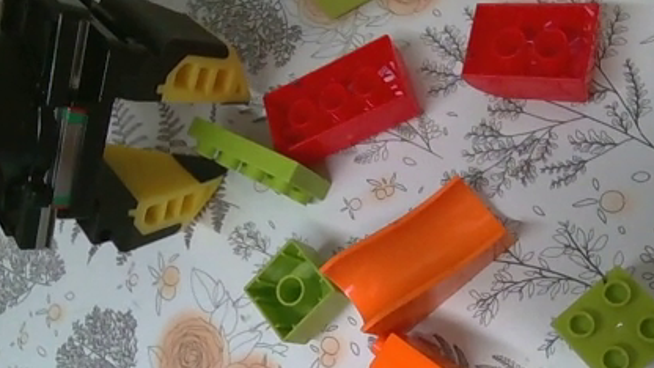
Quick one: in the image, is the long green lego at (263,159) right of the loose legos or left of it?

Left.

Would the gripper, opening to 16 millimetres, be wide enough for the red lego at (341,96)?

No.

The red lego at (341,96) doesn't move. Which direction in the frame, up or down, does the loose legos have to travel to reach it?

Up.

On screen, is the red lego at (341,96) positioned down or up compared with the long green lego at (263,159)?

Up.

